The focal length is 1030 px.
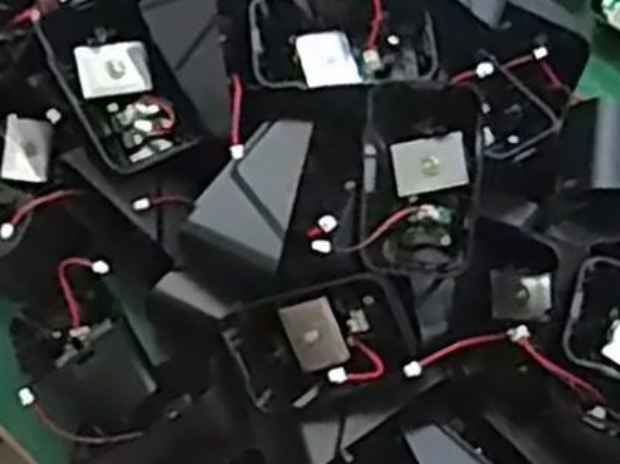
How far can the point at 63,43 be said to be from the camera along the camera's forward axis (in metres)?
0.43

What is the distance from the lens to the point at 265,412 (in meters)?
0.40

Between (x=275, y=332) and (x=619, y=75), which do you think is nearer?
(x=275, y=332)

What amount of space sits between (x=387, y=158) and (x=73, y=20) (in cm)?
13.8

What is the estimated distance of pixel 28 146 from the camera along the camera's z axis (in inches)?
18.59

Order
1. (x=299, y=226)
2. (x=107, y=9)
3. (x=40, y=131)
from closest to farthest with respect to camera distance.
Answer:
(x=299, y=226)
(x=107, y=9)
(x=40, y=131)

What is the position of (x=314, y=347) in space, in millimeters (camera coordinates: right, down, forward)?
(2, 45, 400)

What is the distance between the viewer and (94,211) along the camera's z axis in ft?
1.51

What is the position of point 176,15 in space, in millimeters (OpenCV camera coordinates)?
(-50, -82, 407)

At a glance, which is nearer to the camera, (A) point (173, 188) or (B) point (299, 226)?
(B) point (299, 226)

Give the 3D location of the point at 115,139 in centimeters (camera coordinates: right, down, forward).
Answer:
(-7.7, -3.7, 42.6)

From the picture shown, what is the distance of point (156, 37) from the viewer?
0.41 m

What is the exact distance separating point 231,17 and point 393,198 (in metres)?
0.10

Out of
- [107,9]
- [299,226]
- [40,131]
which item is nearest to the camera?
[299,226]

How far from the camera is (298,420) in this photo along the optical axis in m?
0.40

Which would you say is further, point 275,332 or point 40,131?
point 40,131

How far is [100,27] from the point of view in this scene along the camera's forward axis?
42.9 cm

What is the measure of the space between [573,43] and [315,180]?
14.1 centimetres

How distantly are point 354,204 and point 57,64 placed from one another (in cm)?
13.3

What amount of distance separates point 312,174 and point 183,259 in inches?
2.44

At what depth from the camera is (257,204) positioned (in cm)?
39.1

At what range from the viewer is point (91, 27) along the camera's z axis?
1.405 feet
